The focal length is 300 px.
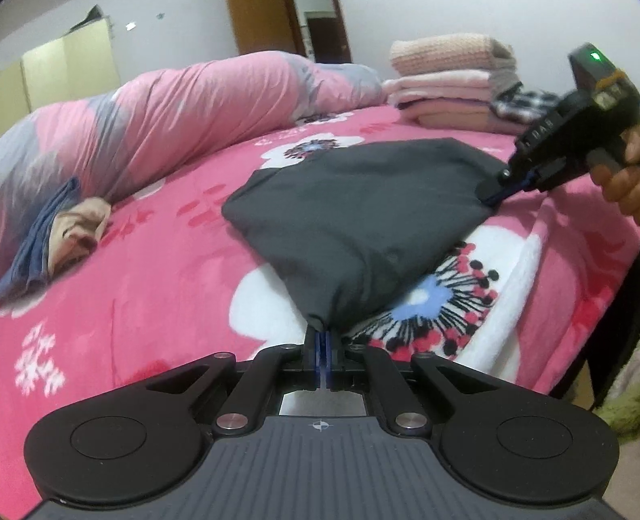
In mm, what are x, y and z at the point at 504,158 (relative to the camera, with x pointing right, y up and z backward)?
(261, 145, -351)

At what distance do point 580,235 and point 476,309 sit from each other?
148 millimetres

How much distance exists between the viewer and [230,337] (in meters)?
0.178

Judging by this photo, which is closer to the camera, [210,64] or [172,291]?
[172,291]

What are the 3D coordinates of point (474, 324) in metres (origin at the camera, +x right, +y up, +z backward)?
(0.085, -0.035, -0.146)

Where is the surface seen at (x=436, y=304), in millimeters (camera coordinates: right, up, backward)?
(68, -26, -165)

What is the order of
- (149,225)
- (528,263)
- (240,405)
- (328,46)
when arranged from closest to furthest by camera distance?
(240,405) → (528,263) → (149,225) → (328,46)

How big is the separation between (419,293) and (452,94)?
21.86 inches

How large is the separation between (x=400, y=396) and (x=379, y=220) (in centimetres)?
17.7

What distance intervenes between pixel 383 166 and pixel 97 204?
530 millimetres

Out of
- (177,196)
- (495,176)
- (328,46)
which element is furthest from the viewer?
(328,46)

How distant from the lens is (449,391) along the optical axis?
0.071 meters

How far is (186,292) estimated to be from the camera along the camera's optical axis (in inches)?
9.22

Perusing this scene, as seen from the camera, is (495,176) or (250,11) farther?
(250,11)

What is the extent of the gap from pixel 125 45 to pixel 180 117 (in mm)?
2285

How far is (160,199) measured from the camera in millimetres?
544

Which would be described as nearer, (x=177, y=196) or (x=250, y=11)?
(x=177, y=196)

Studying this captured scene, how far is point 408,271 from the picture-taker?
18.2 centimetres

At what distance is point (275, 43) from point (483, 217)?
9.327 ft

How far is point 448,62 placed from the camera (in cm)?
49.2

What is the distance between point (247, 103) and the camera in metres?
0.721

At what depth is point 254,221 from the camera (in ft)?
0.867

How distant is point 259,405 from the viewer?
6.9 cm
